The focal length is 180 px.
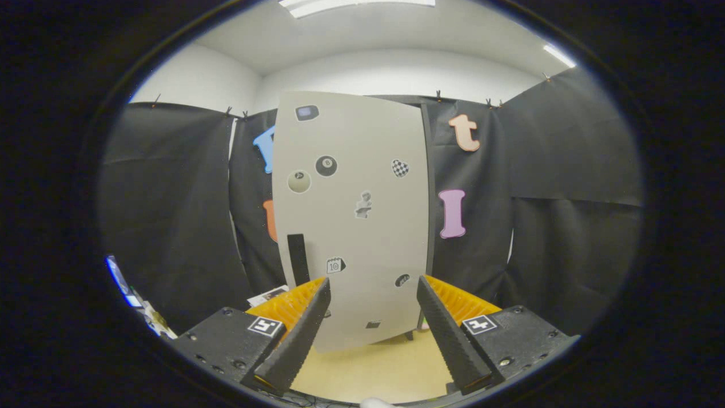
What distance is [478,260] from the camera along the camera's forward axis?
88.2 cm

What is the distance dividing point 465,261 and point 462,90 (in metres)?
1.290

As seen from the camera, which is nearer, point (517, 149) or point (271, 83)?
point (517, 149)

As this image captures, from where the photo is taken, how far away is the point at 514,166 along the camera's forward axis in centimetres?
78.5

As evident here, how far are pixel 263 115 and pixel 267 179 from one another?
53.7 cm

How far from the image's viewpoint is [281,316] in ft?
0.273

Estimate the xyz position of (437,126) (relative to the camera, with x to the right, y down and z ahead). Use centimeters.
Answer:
(42.2, -51.3, 90.3)

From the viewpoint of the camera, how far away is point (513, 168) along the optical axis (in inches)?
31.57

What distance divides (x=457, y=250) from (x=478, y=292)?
1.346 feet

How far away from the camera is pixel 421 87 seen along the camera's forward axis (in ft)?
3.038

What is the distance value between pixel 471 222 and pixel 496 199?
220 millimetres

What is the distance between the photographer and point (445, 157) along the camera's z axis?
898mm

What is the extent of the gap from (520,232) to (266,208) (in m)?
1.512

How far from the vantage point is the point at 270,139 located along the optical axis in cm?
96.6

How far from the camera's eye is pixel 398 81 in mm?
951

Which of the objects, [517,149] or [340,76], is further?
[340,76]

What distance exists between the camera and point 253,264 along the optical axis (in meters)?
0.984

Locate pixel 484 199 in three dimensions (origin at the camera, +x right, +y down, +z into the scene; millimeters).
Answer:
(685, -29, 872)

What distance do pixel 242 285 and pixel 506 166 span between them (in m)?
1.909

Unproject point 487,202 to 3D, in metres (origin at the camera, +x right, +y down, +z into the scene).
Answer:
(0.703, -0.011, 0.866)
